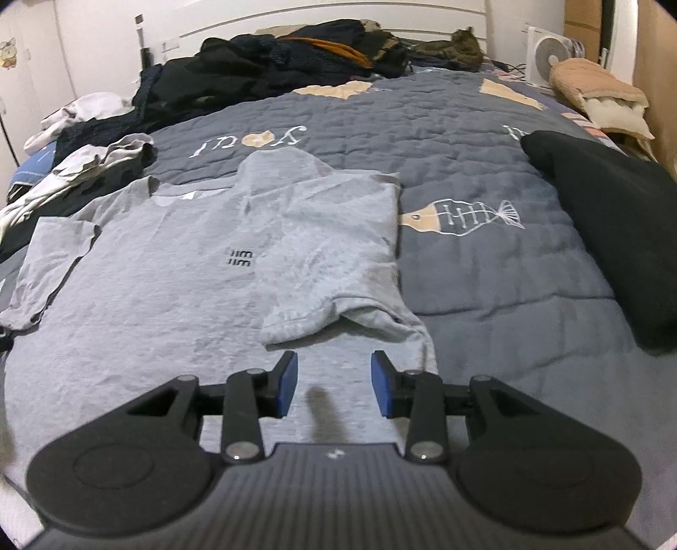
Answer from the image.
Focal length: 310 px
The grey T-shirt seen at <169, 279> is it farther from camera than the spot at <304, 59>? Nope
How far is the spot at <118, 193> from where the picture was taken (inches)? Looks like 14.8 in.
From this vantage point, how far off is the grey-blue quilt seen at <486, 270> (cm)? The grey-blue quilt seen at <486, 270> sits about 23.8 cm away.
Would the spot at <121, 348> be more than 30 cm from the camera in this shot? Nope
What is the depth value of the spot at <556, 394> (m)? 0.158 m, roughly.
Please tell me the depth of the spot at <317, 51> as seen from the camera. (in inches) Its depth is about 29.0 in.
